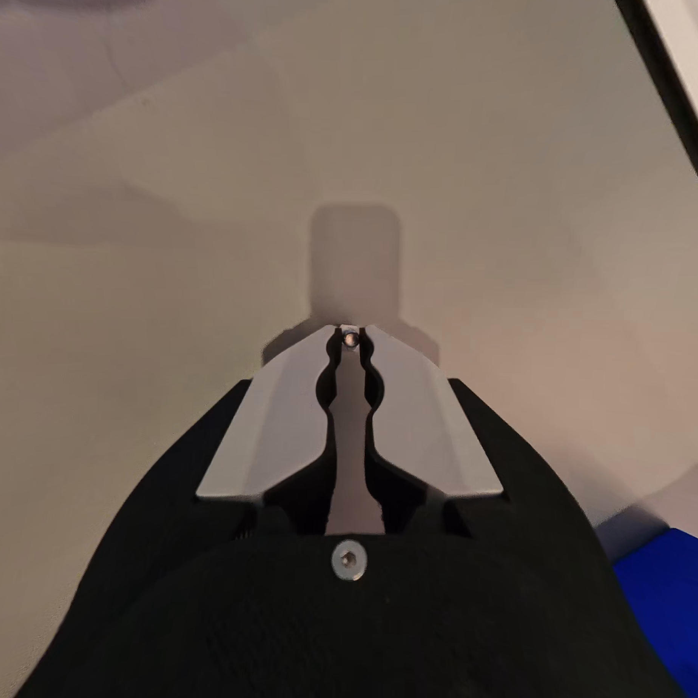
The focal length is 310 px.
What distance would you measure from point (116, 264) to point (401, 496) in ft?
0.579

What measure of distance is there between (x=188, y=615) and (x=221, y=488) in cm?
2.3

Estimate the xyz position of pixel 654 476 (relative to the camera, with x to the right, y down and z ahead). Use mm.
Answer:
(183, 77, 178)

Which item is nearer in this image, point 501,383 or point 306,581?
point 306,581

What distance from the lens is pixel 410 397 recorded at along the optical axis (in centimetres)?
8.9

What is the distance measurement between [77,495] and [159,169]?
176 millimetres

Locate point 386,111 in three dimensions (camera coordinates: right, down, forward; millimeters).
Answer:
(21, -125, 160)

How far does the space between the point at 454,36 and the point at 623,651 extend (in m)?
0.239

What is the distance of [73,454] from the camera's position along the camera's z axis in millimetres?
163

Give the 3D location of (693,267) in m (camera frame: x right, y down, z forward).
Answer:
(0.199, -0.046, 0.172)

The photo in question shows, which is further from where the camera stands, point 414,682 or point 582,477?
point 582,477

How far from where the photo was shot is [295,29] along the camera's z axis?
15.6 cm

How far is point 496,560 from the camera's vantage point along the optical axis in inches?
1.96

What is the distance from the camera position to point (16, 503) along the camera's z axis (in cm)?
16.3

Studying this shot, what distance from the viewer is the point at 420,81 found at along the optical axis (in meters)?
0.160

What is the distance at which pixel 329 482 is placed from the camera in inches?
3.11

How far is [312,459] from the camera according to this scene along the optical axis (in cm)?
7.1

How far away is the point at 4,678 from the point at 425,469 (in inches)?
10.59

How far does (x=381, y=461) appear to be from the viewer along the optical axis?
0.232 ft

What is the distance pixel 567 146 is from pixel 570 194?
0.084 ft

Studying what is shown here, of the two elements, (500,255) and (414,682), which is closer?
(414,682)
